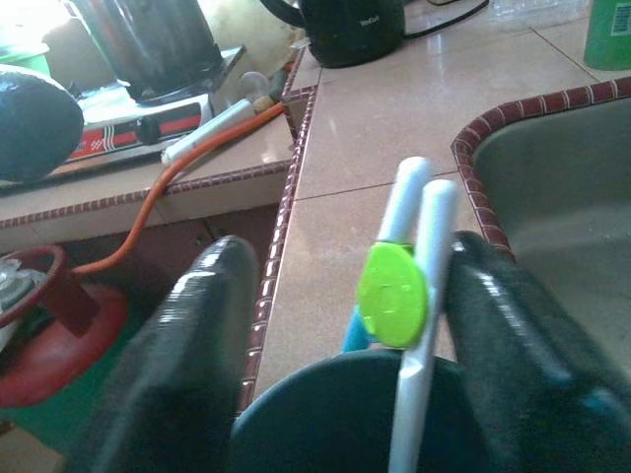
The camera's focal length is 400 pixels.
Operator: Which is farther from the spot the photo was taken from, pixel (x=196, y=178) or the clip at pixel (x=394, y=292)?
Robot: pixel (x=196, y=178)
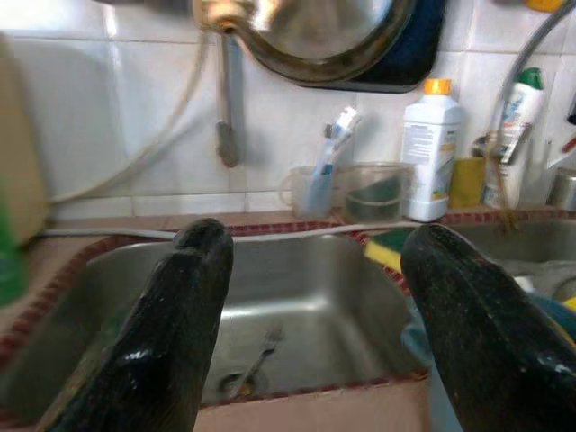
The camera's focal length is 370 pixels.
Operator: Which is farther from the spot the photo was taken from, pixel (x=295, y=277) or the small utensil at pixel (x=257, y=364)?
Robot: pixel (x=295, y=277)
